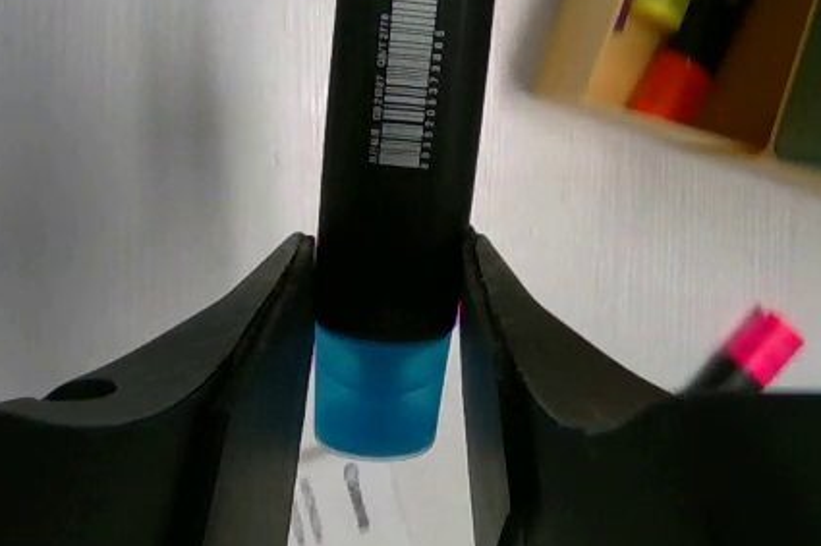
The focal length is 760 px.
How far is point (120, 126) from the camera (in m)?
0.32
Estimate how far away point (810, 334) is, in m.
0.40
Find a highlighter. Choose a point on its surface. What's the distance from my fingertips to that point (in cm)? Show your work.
Where the fingertips would meet: pixel (389, 250), depth ≈ 14.9 cm
Highlighter: pixel (414, 0), depth ≈ 11.6 cm
Ahead = object depth - fingertip depth = 11.6 - 14.9 = -3.3 cm
Right of the fingertips ≈ 0.5 cm
Down from the fingertips ≈ -4.2 cm
Total distance = √(ahead² + right² + down²) = √((-3.3)² + 0.5² + (-4.2)²) = 5.4 cm
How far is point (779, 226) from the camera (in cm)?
38.8
